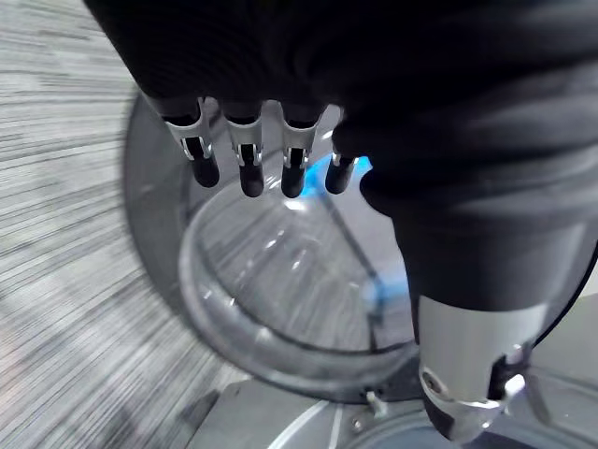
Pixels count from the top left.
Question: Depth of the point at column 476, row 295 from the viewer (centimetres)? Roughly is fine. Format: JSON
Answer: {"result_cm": 7}

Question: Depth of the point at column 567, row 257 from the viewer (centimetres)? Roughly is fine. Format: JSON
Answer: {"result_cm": 6}

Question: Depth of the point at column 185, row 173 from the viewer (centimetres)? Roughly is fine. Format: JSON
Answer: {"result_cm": 25}

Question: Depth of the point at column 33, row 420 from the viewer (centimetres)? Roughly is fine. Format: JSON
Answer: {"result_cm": 35}

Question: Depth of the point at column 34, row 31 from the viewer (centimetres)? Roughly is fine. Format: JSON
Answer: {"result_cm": 62}

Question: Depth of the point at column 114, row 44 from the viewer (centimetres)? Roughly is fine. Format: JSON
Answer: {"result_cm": 7}

